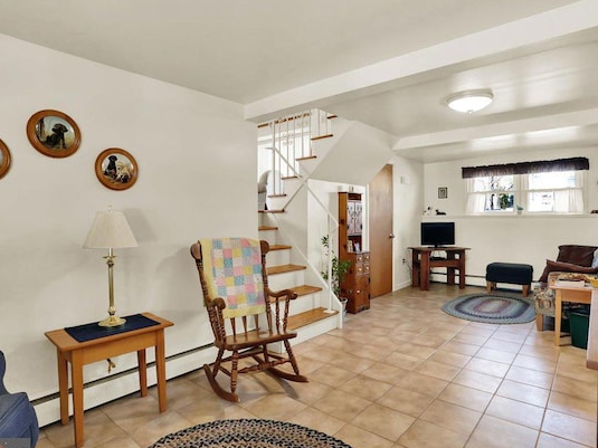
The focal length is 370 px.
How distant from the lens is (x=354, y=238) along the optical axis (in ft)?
16.6

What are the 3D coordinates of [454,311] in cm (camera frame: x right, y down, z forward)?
(207, 116, 478)

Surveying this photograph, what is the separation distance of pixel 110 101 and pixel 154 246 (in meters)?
1.11

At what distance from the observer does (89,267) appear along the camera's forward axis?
2568mm

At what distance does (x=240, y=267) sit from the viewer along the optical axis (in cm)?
307

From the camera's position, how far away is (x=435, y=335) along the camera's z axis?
12.7 feet

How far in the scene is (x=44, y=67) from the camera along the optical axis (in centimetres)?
237

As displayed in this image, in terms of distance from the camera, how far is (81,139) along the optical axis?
2.53 meters

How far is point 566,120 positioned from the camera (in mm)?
3848

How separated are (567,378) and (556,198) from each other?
386 centimetres

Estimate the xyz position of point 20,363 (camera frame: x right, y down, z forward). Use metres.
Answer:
(-1.69, 0.85, 2.28)

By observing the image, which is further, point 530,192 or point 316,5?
point 530,192

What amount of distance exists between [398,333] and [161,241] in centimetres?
263

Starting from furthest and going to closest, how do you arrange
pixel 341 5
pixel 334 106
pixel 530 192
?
pixel 530 192, pixel 334 106, pixel 341 5

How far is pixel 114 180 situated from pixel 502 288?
6.03m

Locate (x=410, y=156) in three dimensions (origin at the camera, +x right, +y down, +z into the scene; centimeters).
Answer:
(193, -115, 624)

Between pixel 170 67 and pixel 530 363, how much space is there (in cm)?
377

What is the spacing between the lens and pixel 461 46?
2202 millimetres

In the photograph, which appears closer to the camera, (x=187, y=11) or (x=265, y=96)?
(x=187, y=11)

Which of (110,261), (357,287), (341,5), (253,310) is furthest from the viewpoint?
(357,287)

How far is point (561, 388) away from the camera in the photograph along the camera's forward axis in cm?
265

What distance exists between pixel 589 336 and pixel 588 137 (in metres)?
4.62

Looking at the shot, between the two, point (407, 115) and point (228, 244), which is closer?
point (228, 244)
